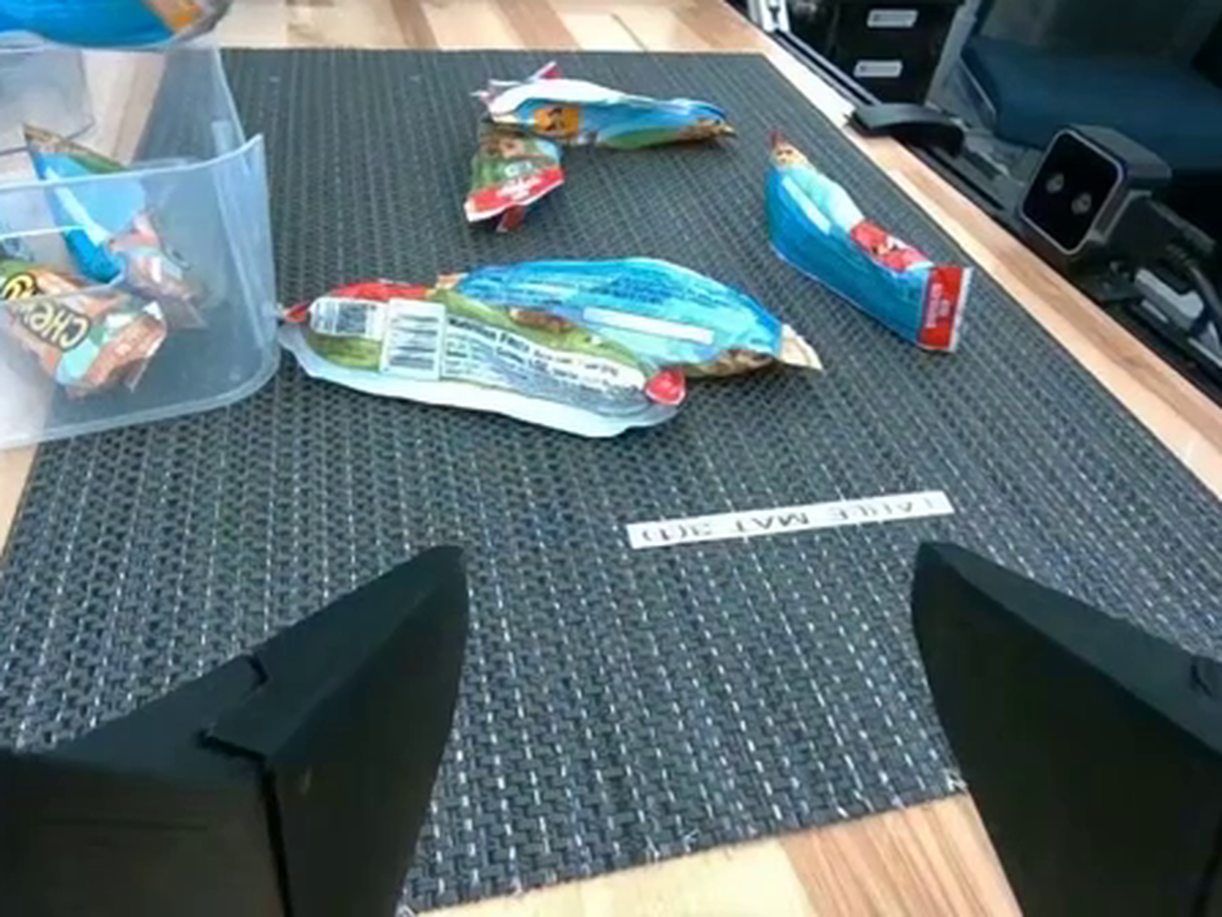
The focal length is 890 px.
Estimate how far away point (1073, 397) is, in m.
0.329
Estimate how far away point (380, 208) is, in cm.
38.2
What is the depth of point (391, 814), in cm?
8.1
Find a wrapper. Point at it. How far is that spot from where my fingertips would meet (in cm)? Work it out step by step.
Where the fingertips would meet: at (699, 588), depth ~ 11.0 cm
Wrapper: at (912, 290), depth ~ 33.1 cm
Ahead = object depth - fingertip depth = 33.1 - 11.0 = 22.1 cm
Right of the fingertips ~ 10.1 cm
Down from the fingertips ~ -7.3 cm
Straight-line distance = sqrt(ahead**2 + right**2 + down**2) = sqrt(22.1**2 + 10.1**2 + (-7.3)**2) = 25.4 cm
